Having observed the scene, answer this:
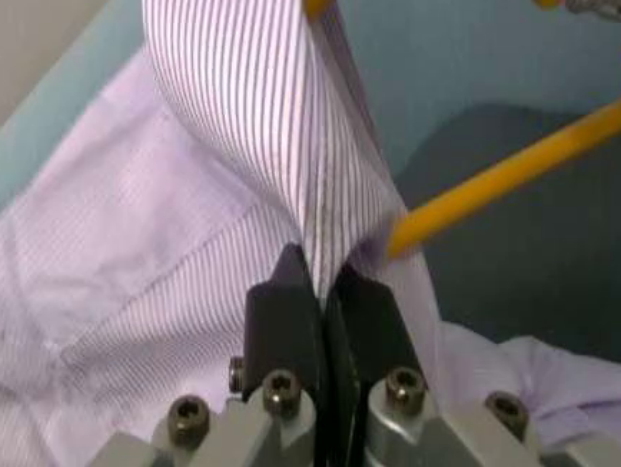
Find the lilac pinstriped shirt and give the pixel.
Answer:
[96, 333]

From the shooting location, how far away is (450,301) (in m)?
0.55

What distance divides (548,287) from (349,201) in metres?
0.45

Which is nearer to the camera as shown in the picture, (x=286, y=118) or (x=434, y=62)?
(x=286, y=118)

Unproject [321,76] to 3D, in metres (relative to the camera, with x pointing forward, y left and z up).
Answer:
(0.131, -0.002, 0.032)

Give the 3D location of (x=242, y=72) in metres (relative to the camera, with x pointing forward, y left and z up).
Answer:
(0.134, 0.020, 0.034)

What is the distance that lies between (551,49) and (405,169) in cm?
21.7

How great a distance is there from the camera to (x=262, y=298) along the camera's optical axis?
117 millimetres

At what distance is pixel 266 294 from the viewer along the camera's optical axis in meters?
0.12

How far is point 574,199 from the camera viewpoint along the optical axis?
1.793 feet

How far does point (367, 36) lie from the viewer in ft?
2.11

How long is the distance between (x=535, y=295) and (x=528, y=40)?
0.845 feet

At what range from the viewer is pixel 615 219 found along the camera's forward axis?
0.51 m

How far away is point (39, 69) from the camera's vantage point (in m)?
0.54

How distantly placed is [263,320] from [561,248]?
49.2 centimetres

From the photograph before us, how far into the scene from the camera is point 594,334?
458 millimetres

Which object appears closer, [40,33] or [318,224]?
[318,224]

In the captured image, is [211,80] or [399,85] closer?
[211,80]
